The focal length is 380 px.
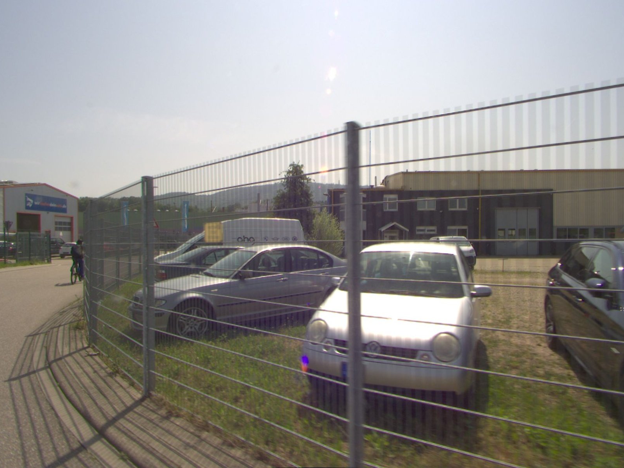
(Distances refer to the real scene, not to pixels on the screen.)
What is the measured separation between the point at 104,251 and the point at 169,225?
227 cm

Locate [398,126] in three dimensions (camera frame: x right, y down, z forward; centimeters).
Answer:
(46, -54, 203)

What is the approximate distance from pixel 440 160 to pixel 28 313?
9.54 metres

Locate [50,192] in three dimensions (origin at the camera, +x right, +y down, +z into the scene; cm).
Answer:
(-3703, -561, 5430)

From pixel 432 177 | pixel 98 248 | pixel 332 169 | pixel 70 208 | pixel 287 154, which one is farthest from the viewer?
pixel 70 208

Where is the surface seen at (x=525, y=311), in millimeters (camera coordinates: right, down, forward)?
(4604, 1616, 8243)

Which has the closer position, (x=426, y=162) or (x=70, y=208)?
(x=426, y=162)

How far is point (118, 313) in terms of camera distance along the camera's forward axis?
7.93 metres

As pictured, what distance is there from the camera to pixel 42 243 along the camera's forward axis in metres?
25.2

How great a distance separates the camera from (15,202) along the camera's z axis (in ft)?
157

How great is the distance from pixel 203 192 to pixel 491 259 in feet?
115

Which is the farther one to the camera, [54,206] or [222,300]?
[54,206]

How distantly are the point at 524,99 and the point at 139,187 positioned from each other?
354 cm

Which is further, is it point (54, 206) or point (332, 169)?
point (54, 206)

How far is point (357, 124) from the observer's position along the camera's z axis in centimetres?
208

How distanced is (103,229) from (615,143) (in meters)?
5.27

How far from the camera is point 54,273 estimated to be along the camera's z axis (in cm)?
1726

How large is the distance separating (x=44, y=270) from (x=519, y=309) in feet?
67.7

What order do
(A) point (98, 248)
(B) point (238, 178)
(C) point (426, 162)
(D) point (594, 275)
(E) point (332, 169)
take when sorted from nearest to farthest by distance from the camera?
(D) point (594, 275)
(C) point (426, 162)
(E) point (332, 169)
(B) point (238, 178)
(A) point (98, 248)

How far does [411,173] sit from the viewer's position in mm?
39068

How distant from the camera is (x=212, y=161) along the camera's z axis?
2.93 m

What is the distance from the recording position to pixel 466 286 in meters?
3.94

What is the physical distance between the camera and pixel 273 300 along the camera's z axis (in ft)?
21.2
